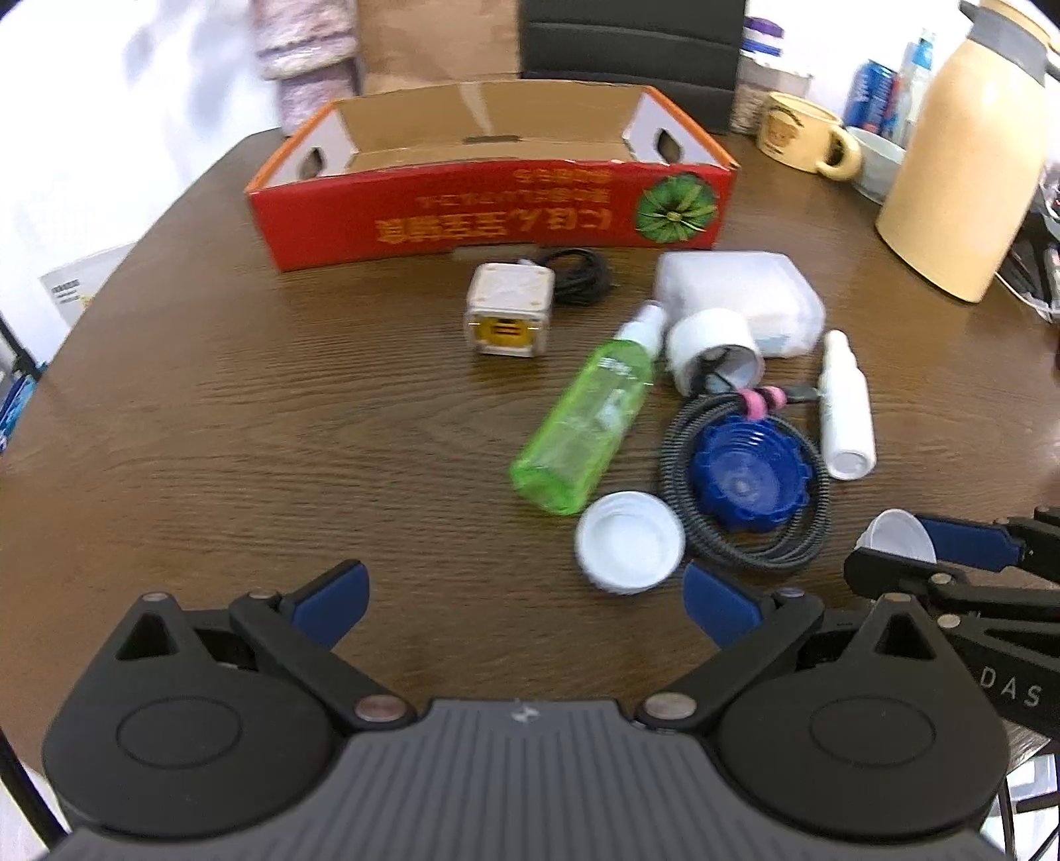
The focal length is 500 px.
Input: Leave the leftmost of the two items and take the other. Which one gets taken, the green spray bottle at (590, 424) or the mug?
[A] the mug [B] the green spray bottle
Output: A
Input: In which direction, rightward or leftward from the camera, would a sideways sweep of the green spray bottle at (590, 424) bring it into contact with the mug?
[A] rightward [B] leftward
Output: A
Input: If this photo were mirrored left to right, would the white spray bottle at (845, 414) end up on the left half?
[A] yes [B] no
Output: A
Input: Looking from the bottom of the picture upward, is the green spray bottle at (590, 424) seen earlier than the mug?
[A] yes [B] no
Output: A
